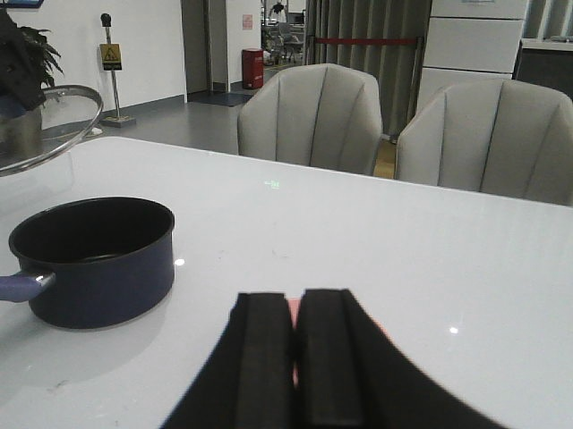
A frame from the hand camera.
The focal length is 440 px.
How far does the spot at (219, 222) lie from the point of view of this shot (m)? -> 0.717 m
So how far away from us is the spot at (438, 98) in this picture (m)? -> 1.260 m
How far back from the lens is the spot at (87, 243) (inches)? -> 22.4 in
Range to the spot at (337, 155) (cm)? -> 142.1 cm
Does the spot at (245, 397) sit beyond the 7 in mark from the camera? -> Nope
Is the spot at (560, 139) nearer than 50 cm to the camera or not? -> Nope
